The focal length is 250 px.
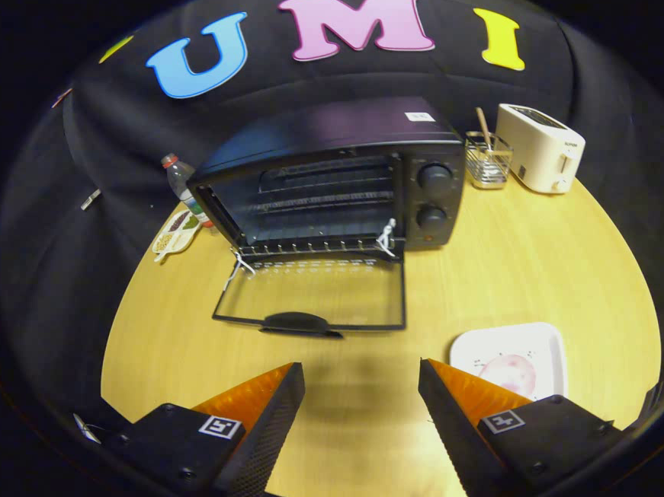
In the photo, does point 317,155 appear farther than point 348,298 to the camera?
No

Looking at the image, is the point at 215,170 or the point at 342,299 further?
the point at 342,299

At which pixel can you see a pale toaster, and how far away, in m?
(542, 151), 0.299 m

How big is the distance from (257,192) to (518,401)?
0.458m

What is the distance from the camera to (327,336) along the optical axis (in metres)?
0.295

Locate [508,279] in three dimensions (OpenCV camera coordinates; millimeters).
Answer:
(241, 46, 280)

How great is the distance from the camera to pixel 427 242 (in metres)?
0.327

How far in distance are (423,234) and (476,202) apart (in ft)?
0.576

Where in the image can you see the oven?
(332, 180)

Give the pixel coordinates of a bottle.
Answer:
[183, 185]

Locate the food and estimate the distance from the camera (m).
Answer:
(512,371), 0.197 m

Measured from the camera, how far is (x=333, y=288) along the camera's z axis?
340mm

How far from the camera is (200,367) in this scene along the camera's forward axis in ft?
0.999

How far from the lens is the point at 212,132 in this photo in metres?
0.615

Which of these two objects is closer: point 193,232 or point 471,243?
point 471,243

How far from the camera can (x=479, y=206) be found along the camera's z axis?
382mm

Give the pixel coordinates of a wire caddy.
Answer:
[488,163]

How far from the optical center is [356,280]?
33.8 centimetres

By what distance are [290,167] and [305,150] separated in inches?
1.02

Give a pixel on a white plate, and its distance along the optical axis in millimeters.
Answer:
(550,345), 198 millimeters

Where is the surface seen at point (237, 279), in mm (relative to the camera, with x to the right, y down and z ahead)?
(-158, 57, 393)

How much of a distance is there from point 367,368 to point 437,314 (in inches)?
4.53

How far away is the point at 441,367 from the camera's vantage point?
0.382ft
